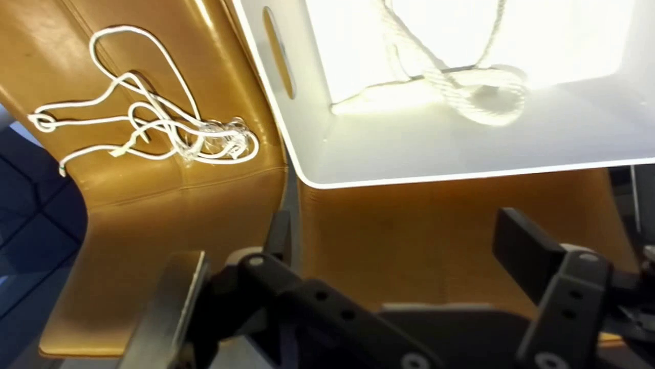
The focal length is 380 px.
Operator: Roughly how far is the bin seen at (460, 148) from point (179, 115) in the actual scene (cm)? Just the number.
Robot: 42.3
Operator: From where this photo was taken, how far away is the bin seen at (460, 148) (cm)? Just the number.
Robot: 42.6
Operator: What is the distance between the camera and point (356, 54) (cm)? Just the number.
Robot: 48.8
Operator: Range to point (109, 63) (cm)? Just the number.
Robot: 55.7
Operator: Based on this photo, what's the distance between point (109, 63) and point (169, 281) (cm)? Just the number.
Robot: 57.1
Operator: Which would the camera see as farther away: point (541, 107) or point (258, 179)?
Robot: point (258, 179)
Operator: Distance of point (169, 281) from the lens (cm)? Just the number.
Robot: 10.3
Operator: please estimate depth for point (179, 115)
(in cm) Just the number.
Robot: 59.1
